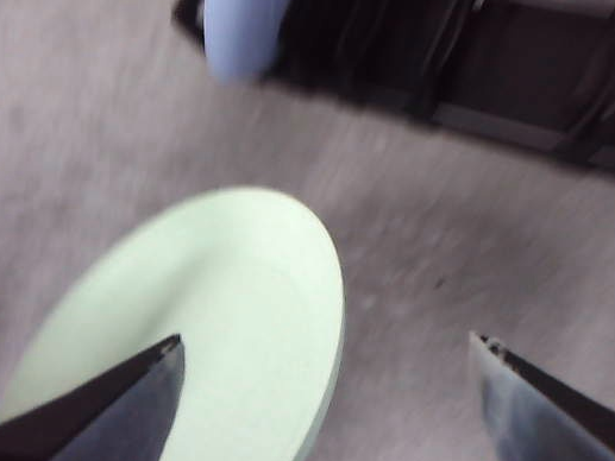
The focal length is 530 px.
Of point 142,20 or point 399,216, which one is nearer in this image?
point 399,216

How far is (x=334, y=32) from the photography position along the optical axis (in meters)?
0.446

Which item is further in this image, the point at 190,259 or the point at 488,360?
the point at 190,259

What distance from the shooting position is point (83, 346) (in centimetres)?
33.4

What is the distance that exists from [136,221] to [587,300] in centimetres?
38.5

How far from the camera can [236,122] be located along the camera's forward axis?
49.6 centimetres

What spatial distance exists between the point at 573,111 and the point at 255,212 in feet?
0.768

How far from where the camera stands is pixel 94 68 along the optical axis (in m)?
0.587

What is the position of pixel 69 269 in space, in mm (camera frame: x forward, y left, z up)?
(526, 226, -37)

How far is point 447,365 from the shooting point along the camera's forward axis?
0.367m

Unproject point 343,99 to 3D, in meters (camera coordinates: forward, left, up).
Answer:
(0.454, -0.030, 0.111)

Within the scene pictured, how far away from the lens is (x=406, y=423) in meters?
0.368

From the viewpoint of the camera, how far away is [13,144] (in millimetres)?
604

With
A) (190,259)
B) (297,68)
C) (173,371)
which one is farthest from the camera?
(297,68)

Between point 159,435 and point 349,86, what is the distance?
36.2 cm

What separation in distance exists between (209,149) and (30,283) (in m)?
0.223

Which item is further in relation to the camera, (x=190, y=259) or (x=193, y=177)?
(x=193, y=177)

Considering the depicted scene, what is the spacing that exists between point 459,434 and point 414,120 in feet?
0.774

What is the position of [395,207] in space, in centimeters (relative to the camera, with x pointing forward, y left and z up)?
(41.4, -6.8, 1.8)

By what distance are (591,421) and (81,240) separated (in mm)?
515

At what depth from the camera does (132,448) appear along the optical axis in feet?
0.334

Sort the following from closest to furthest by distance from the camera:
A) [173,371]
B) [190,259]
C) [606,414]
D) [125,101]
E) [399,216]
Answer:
[606,414] → [173,371] → [190,259] → [399,216] → [125,101]

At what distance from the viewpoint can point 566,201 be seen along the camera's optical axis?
36.4cm
